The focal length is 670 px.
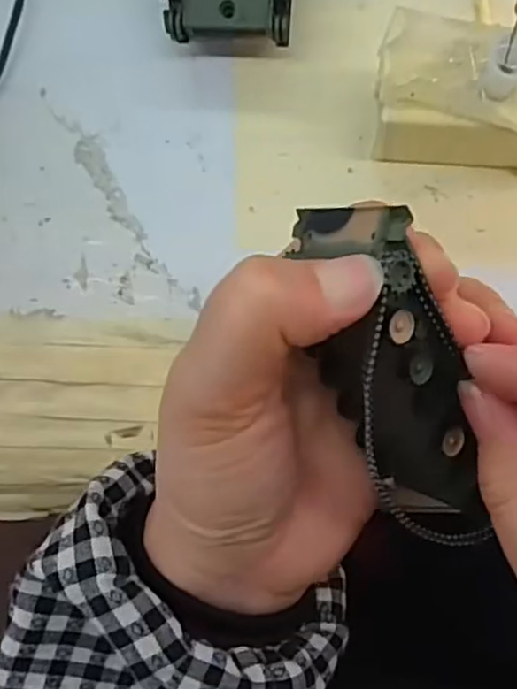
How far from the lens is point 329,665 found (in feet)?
0.646

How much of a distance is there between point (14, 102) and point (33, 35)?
0.027 meters

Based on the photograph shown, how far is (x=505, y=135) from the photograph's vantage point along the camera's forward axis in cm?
22.6

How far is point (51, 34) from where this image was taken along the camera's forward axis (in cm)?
28.5

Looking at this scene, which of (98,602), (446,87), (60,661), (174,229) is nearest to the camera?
(98,602)

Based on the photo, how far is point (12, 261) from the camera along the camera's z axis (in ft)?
0.900

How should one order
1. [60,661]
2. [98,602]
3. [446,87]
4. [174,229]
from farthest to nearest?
[174,229]
[446,87]
[60,661]
[98,602]

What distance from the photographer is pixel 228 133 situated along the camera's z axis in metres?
0.271

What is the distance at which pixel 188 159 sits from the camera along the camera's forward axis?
0.271 m

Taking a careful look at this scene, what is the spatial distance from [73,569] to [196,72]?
0.193 m

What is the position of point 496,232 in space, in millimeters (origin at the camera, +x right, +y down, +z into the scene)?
(91, -42, 254)

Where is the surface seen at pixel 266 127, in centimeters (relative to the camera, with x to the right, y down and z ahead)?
(0.4, -8.2, 27.0)

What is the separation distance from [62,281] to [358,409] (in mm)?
130

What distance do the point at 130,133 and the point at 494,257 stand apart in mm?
148

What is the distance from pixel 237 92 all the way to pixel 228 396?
16.5 cm

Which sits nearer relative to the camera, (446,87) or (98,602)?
(98,602)

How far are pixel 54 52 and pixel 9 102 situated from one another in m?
0.026

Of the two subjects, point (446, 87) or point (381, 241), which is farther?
point (446, 87)

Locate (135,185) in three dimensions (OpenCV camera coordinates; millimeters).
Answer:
(-46, -60, 273)

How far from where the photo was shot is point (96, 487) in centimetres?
19.0

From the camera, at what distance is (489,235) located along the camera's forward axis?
0.254m

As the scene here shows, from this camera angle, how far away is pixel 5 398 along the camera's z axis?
0.847 ft

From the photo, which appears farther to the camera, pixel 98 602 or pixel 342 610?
pixel 342 610
